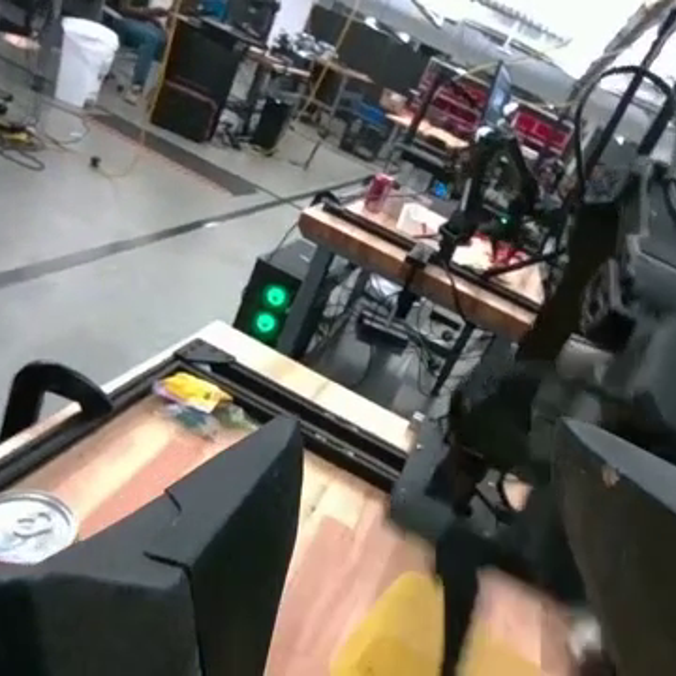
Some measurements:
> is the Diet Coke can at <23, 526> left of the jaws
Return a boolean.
True
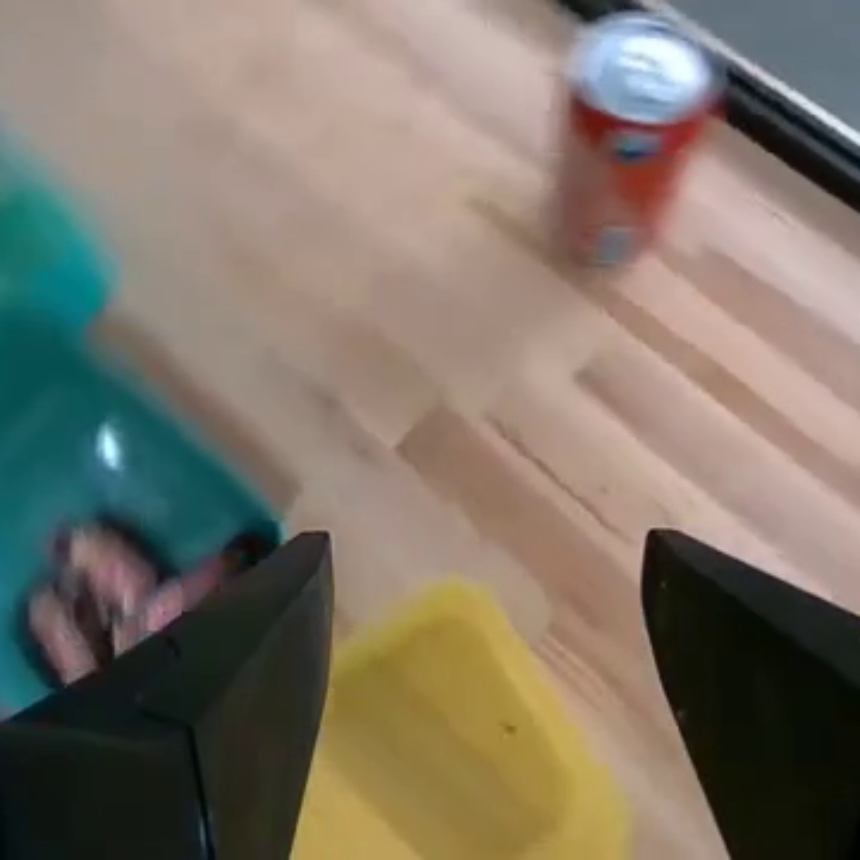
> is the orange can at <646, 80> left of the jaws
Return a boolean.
False
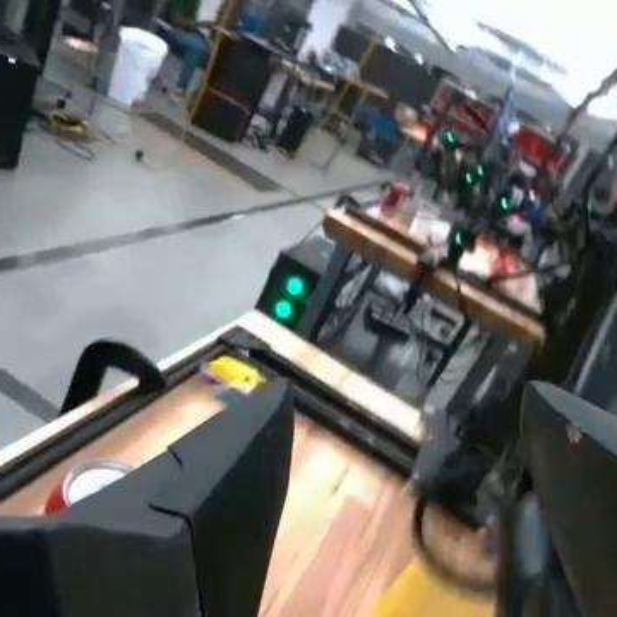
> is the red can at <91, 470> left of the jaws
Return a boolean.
True
